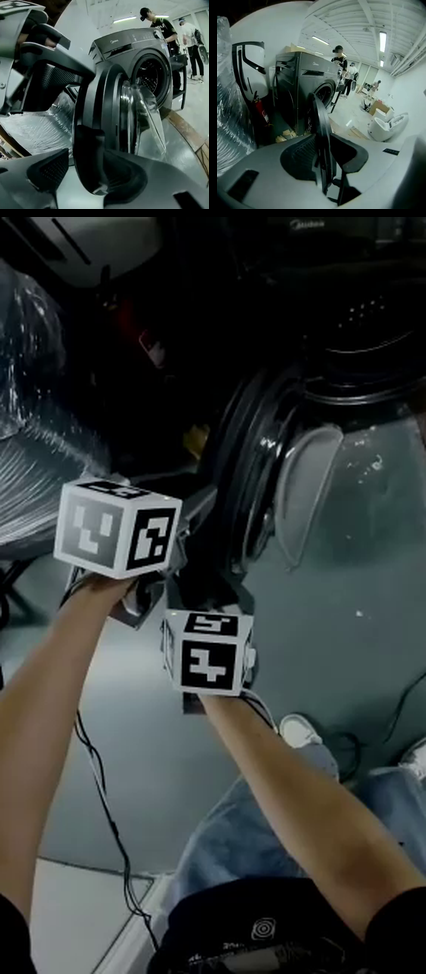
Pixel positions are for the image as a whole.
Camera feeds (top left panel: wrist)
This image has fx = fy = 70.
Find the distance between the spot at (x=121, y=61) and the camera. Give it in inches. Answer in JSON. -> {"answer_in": 15.8}
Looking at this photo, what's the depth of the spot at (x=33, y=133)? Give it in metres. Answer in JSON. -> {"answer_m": 0.350}
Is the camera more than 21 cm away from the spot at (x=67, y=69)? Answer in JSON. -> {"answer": false}
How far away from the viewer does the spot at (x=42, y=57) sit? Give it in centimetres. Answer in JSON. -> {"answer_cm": 6.9}
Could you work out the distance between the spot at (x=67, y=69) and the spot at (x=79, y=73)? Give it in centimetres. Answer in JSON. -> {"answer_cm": 2.0}
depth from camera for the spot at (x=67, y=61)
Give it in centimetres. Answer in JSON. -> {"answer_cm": 8.8}
